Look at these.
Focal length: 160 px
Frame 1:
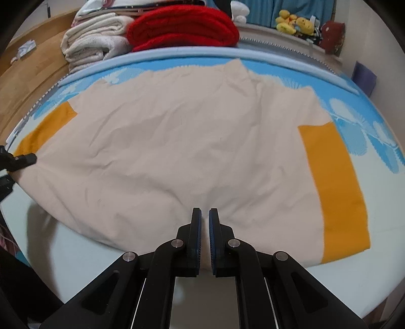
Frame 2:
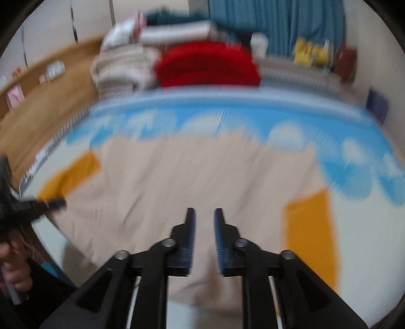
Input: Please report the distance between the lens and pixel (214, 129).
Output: Approx. 49.9 cm
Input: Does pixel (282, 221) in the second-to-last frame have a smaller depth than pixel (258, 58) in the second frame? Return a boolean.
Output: True
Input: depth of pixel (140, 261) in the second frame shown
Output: Approx. 6.8 cm
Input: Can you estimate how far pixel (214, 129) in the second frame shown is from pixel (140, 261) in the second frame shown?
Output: Approx. 47.5 cm
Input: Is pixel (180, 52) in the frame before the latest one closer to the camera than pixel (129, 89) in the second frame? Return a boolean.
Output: True
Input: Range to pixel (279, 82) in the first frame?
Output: Approx. 41.3 cm
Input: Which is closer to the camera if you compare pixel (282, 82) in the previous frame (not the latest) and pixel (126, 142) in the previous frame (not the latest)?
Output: Pixel (126, 142) in the previous frame (not the latest)
